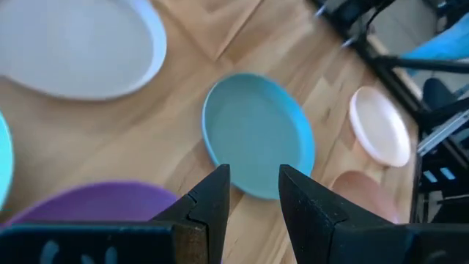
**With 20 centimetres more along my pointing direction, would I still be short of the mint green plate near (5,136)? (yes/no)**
no

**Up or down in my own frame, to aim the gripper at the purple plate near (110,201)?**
down

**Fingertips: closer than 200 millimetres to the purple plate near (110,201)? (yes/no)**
yes

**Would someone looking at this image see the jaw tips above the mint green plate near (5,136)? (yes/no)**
no

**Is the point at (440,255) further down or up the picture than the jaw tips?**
down

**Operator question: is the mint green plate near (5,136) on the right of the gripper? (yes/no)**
no

